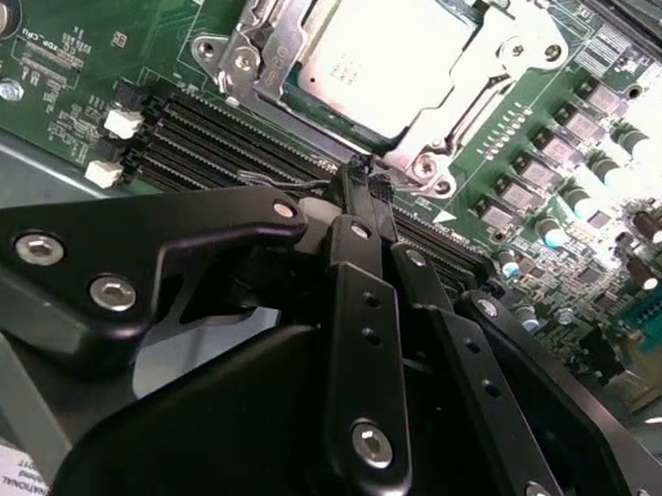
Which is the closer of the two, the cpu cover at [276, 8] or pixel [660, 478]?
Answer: Pixel [660, 478].
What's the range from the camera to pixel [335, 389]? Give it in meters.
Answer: Close to 0.070 m.
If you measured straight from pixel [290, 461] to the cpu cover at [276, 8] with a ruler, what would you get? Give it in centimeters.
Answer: Around 12.7 cm.
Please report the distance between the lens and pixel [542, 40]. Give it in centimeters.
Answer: 15.4 cm or so.
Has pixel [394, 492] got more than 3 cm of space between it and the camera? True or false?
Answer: true
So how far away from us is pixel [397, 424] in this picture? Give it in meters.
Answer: 0.070 m or so.
